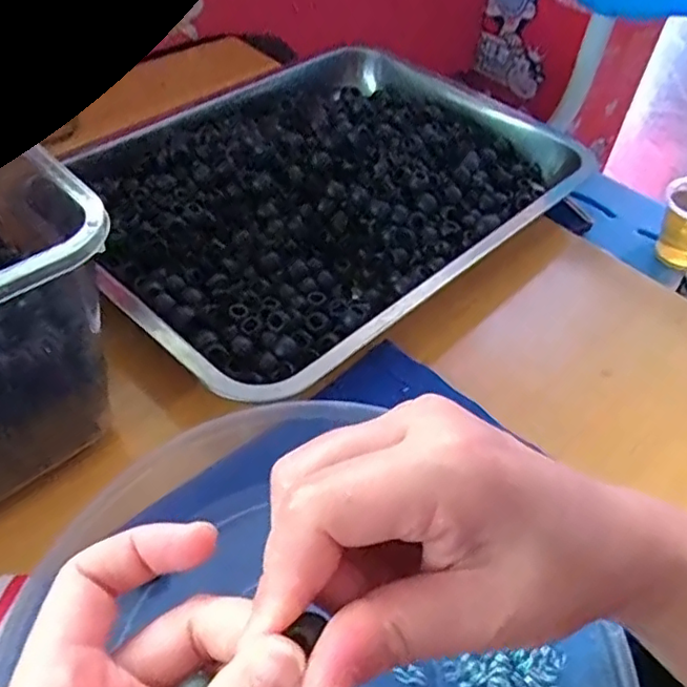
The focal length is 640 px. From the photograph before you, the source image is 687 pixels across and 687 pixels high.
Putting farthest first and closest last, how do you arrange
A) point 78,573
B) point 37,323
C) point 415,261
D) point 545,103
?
point 545,103 > point 415,261 > point 37,323 > point 78,573

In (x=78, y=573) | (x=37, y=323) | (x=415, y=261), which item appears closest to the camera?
(x=78, y=573)

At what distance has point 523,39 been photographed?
120.4 cm

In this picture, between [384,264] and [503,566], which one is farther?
[384,264]

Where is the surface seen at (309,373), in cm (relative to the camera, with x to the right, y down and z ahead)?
(-1.8, 1.6, 33.3)

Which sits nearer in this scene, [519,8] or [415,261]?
[415,261]

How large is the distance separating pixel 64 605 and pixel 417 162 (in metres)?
0.378

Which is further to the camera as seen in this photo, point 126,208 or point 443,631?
point 126,208

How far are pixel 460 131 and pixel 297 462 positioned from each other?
0.442 m

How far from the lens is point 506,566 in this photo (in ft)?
0.537

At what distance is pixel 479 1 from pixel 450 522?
1.385m

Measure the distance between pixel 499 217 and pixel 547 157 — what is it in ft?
0.412

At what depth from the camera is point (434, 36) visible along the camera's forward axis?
144.7cm

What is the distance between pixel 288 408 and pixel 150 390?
145 millimetres

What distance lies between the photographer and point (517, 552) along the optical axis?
16.4 cm

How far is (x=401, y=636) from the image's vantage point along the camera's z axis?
15.4cm

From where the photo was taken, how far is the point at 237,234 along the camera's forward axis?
0.428 metres

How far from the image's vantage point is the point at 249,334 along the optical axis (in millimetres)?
363

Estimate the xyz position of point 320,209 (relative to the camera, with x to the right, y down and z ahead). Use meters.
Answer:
(-0.016, -0.093, 0.443)

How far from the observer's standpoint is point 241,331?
36.4cm

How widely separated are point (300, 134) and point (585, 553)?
0.381 metres

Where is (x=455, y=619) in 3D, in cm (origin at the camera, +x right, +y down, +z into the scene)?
(2.8, 6.9, 16.0)

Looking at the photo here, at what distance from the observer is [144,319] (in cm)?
35.4
